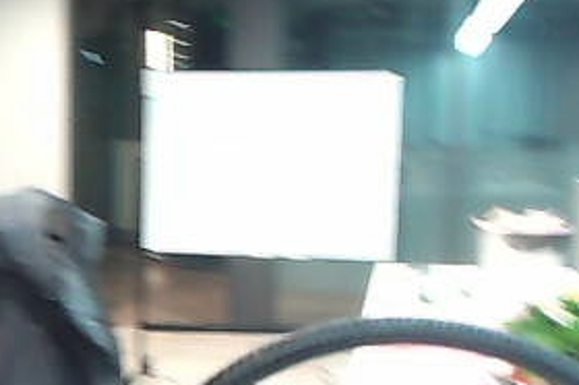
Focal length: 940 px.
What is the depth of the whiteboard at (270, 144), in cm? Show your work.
Physical span ≈ 57.0 cm
Edge pixels: (268, 258), (272, 72)
Span in the image = √((272 - 268)² + (258 - 72)²) = 186 px
Depth = focal length × physical span / span in the image = 940 × 57.0 / 186 = 288.1 cm
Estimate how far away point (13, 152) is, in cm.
481.1
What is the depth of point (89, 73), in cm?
490.7
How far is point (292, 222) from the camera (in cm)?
288.0
